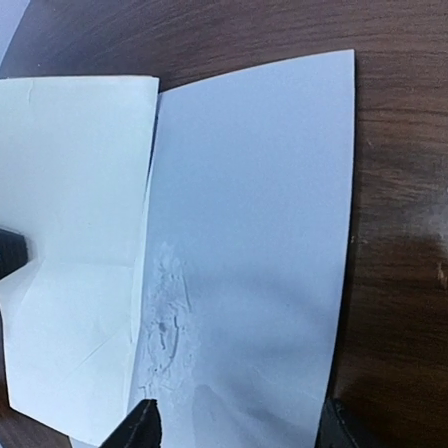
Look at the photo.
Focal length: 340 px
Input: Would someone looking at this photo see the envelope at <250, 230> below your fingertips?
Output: No
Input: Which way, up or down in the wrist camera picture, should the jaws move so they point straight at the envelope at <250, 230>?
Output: Up
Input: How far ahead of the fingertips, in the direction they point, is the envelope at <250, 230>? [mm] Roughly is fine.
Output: 47 mm
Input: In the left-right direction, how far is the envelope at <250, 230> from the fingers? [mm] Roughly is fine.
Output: Right by 4 mm
